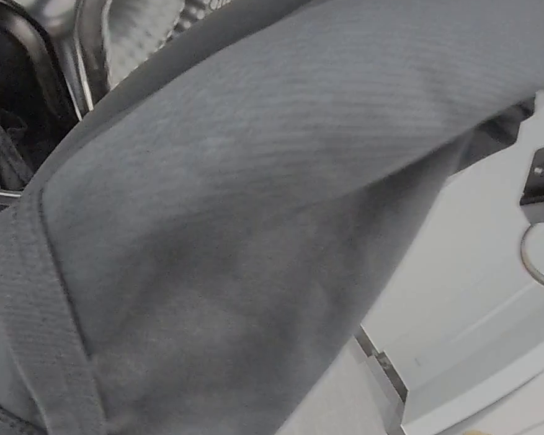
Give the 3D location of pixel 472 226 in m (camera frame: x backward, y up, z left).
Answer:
(-2.184, 0.008, -1.431)

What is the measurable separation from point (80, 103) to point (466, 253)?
8.071 ft

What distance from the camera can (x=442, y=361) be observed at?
2.173 m

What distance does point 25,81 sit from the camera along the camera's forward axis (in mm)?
355

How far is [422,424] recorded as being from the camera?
1436 millimetres

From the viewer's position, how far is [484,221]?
2155 millimetres

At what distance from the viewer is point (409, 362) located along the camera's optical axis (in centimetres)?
232.8

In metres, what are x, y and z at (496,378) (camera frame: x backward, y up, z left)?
(-1.372, -0.747, -1.212)

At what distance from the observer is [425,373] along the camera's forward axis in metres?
2.191

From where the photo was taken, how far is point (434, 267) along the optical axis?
2260 millimetres

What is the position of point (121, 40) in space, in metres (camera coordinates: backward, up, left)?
(-0.405, 0.252, 0.191)

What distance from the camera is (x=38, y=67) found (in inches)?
13.85
